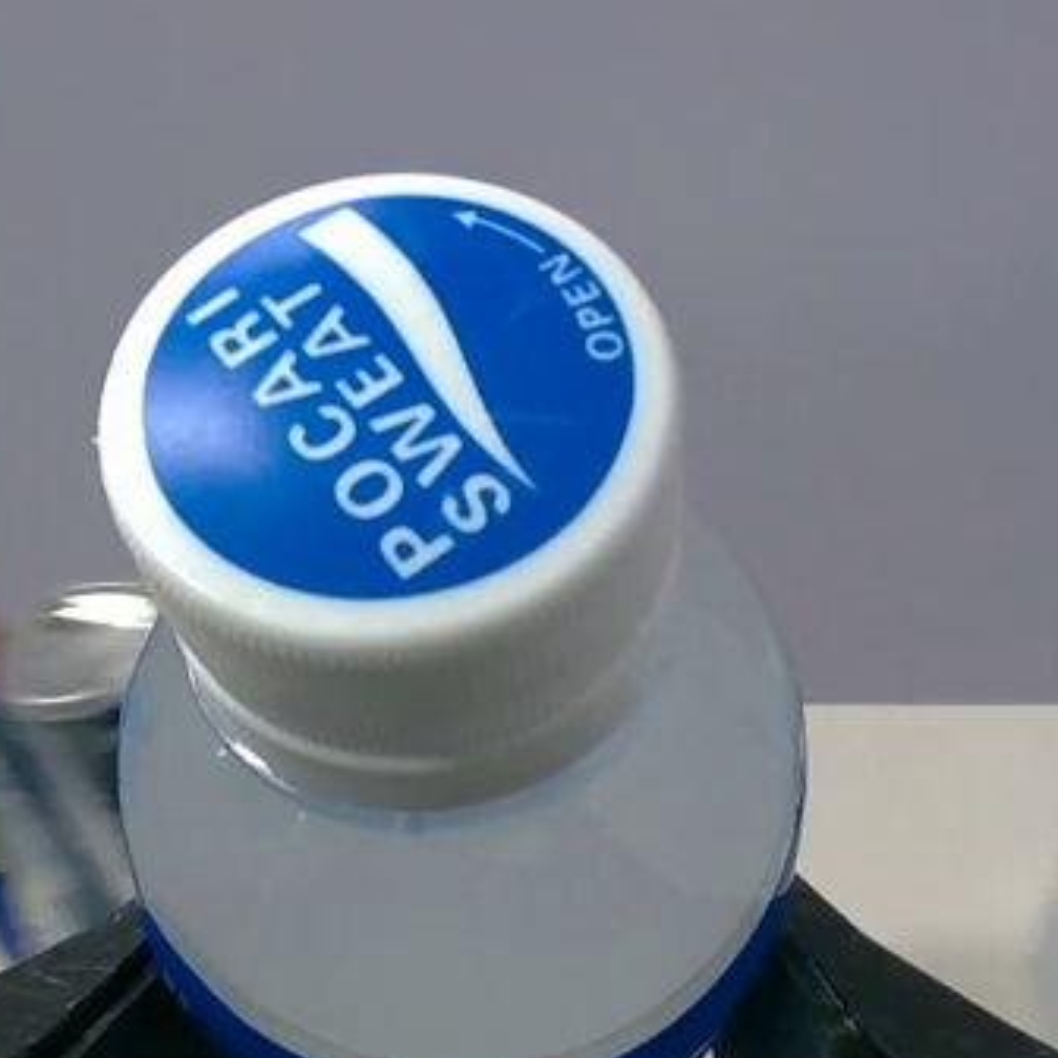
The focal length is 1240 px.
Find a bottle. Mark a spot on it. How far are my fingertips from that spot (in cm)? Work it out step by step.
Where the fingertips would meet: at (491, 850), depth ≈ 14.9 cm
Bottle: at (464, 725), depth ≈ 6.8 cm
Ahead = object depth − fingertip depth = 6.8 − 14.9 = -8.1 cm
Right of the fingertips ≈ 0.1 cm
Down from the fingertips ≈ -1.7 cm
Straight-line distance = √(ahead² + right² + down²) = √((-8.1)² + 0.1² + (-1.7)²) = 8.3 cm
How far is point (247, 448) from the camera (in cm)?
6.6
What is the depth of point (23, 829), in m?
0.36
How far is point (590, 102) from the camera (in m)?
0.47
